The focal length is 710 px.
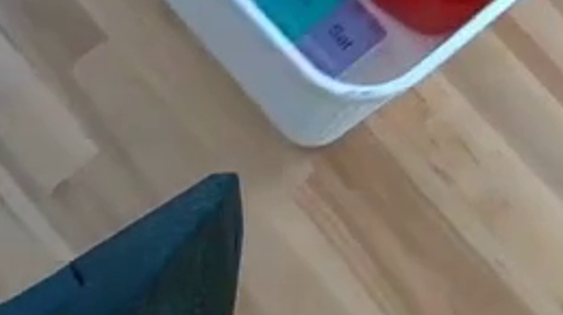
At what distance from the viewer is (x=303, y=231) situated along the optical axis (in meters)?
0.407

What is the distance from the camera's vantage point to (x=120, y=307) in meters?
0.070

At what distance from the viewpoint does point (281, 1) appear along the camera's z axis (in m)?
0.406

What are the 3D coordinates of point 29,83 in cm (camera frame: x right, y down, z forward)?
(-14.0, -4.3, 41.5)

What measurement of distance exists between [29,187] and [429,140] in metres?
0.225

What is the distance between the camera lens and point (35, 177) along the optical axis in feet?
1.339

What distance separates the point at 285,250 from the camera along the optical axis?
405mm

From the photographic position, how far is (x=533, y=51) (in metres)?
0.425

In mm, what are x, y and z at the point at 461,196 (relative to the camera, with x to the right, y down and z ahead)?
(107, 23, 412)

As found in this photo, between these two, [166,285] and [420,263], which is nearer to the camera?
[166,285]

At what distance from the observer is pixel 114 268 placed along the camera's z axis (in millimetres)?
78

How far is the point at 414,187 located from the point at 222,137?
0.114m

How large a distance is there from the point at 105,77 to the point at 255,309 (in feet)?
0.512

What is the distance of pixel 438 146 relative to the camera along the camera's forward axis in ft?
1.363

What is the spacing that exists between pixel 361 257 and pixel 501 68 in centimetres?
14.3

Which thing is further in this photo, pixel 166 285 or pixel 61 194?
pixel 61 194

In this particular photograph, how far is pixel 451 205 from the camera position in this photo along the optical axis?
16.18 inches

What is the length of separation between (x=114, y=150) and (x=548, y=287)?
0.261 metres

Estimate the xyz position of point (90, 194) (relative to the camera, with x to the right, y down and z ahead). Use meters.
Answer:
(-0.103, 0.019, 0.407)

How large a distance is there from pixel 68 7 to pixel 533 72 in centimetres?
28.3
